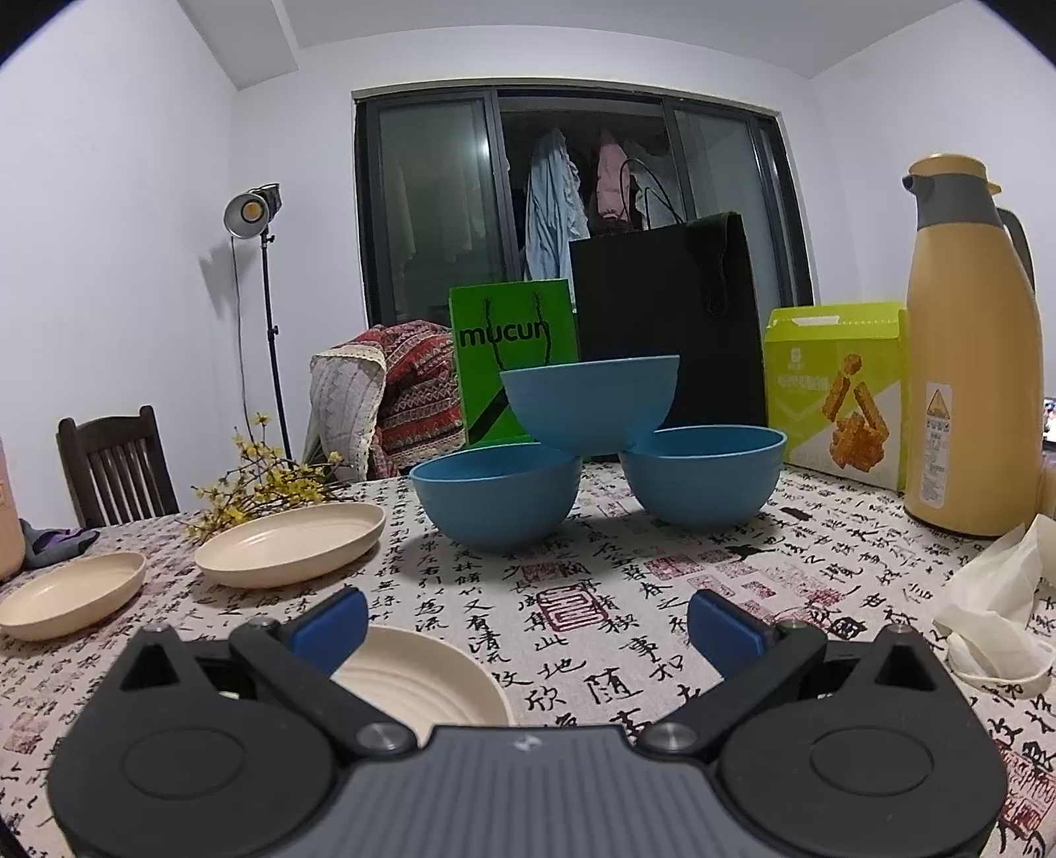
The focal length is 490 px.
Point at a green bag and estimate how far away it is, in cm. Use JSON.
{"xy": [503, 326], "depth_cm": 68.2}
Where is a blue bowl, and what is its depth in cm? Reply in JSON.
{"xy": [698, 478], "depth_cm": 35.9}
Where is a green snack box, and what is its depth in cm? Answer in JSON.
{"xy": [837, 391], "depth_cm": 47.6}
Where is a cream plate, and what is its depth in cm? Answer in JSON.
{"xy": [258, 546], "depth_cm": 47.4}
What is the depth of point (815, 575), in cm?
29.3
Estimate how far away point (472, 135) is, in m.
2.020
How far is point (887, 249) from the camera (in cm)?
210.0
